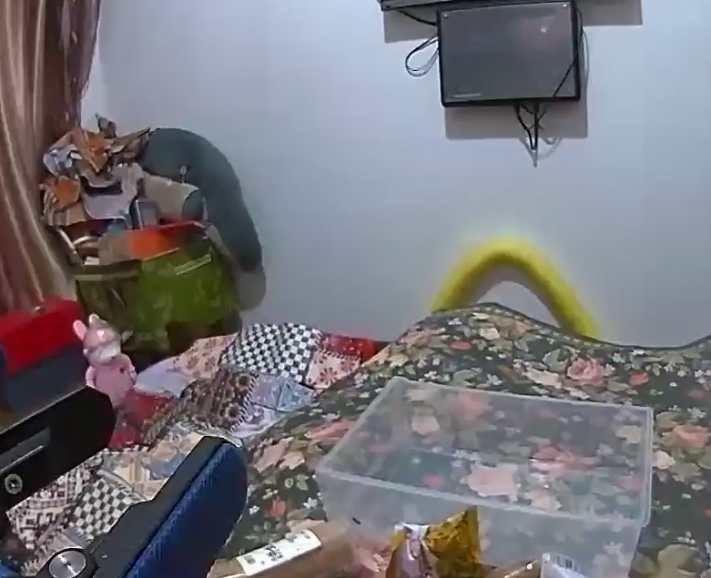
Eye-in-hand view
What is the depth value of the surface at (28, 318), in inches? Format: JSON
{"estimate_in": 45.2}
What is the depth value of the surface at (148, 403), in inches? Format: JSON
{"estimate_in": 45.3}
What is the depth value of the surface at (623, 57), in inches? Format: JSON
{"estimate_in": 51.8}
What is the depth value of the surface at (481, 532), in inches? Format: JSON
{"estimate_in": 15.0}
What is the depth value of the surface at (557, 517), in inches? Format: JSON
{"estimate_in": 13.6}
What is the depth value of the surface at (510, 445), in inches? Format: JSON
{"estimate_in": 20.5}
